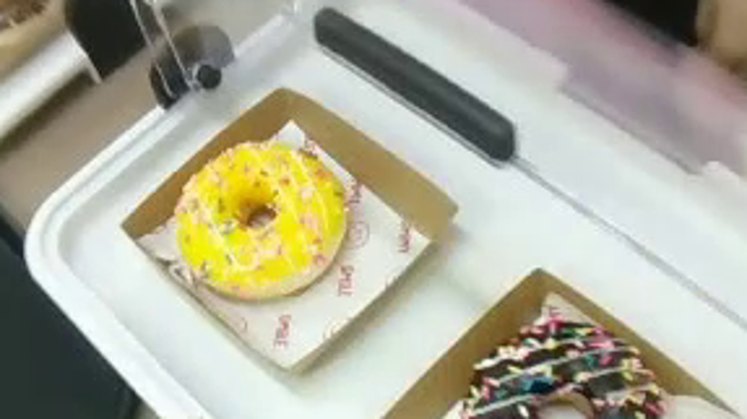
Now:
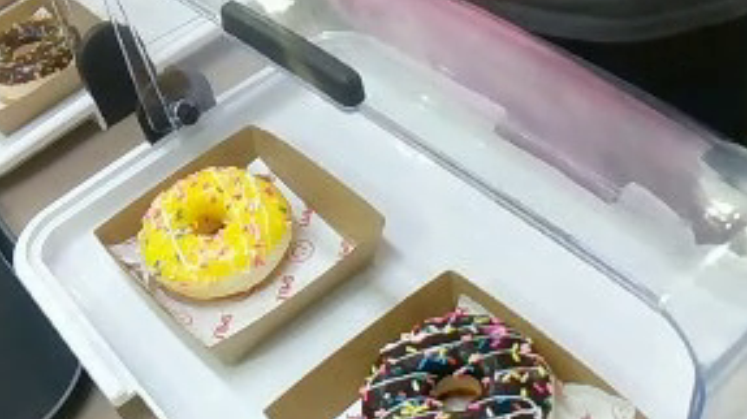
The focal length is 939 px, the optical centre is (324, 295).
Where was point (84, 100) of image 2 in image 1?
[73, 52]
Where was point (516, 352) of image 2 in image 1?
[628, 370]
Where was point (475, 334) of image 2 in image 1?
[581, 349]
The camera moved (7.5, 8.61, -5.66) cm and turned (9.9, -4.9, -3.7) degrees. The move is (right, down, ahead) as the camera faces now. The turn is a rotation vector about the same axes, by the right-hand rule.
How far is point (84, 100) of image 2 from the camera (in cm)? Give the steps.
Match in image 1: (73, 52)
Lens distortion: too large to triangulate
Estimated depth ≈ 69.4 cm
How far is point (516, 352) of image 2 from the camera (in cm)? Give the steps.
Match in image 1: (628, 370)
Lens distortion: too large to triangulate
Estimated depth ≈ 44.2 cm
